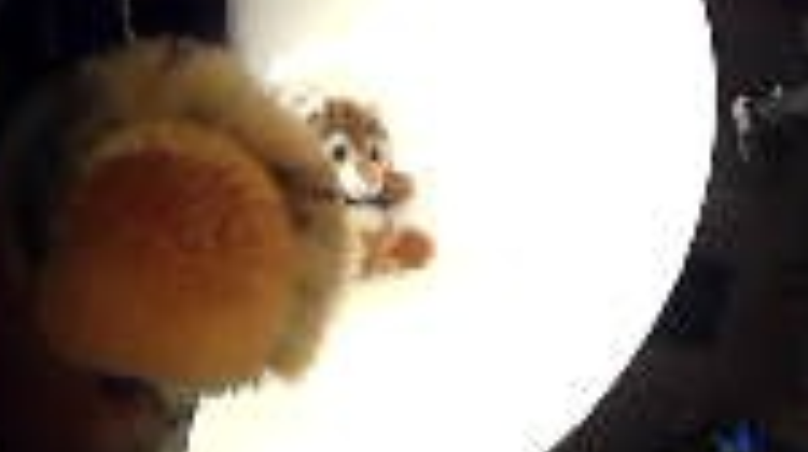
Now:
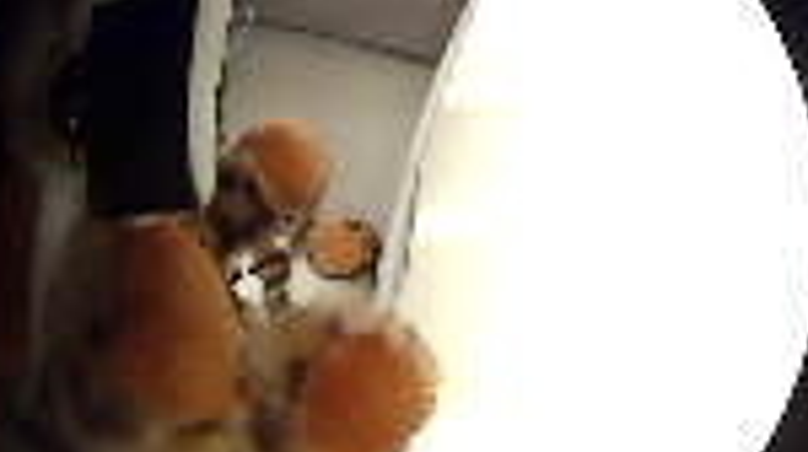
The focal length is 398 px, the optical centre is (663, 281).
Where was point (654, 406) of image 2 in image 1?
[468, 278]
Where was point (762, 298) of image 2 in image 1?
[617, 152]
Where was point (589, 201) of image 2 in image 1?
[372, 55]
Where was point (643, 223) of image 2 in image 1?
[439, 70]
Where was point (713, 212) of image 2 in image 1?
[537, 53]
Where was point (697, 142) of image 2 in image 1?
out of view
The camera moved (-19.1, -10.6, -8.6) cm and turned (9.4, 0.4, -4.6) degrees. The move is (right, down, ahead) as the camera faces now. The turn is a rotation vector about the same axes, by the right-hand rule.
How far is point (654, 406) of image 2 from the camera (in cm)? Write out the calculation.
Match in image 1: (468, 278)
Lens distortion: too large to triangulate
Depth ≈ 46.1 cm
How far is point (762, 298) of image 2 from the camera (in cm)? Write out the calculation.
Match in image 1: (617, 152)
Lens distortion: small
With the camera's turn undone = (617, 152) rotated by (-9.4, -0.4, 4.6) degrees = (624, 218)
Disparity in x = 624 − 762 = -138 px
Pixels from centre = 624 − 663 = -39 px
Depth = (focal length × move right − pixels from centre × move ahead) / disparity = (398 × (-19.1) − (-39) × (-8.6)) / (-138) = (-7601.8 − 335.4) / (-138) = -7937.2 / (-138) = 57.5 cm
